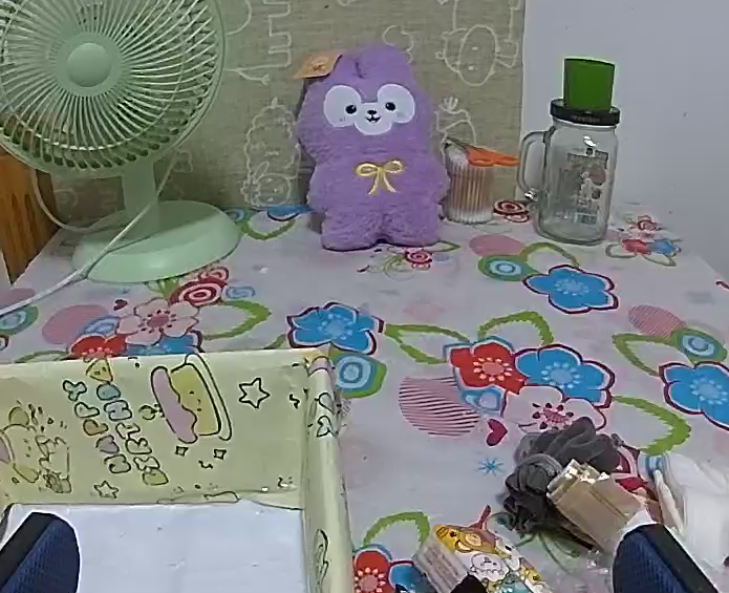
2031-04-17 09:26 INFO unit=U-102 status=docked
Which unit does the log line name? Unit U-102
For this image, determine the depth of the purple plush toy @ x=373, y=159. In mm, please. 609 millimeters
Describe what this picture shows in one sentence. A table with a flowery cover holds a fan, a plush toy, a glass jar with a handle, a container of cotton swabs, an open cartoon-print box and a few small items.
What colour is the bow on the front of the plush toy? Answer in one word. Yellow
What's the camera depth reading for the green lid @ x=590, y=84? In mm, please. 582 millimeters
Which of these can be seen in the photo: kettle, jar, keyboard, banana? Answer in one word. Jar
